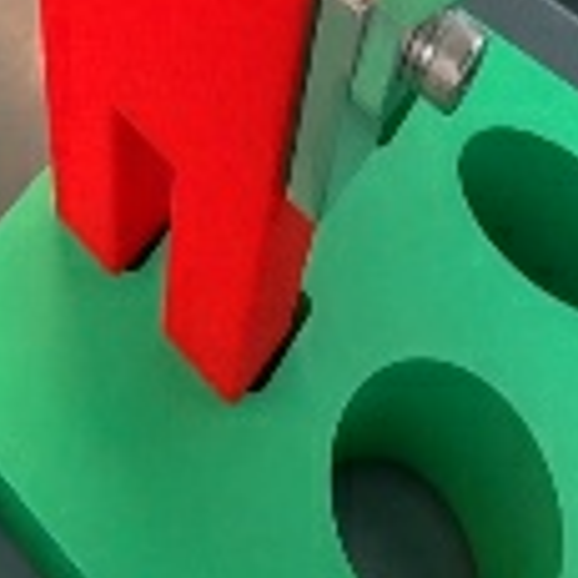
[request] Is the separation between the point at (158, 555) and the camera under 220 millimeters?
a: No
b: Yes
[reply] b
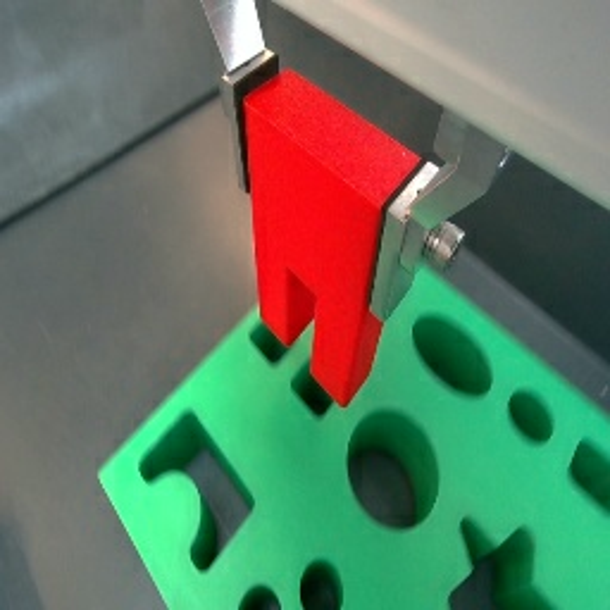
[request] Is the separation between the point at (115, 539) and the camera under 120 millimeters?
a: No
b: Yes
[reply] a
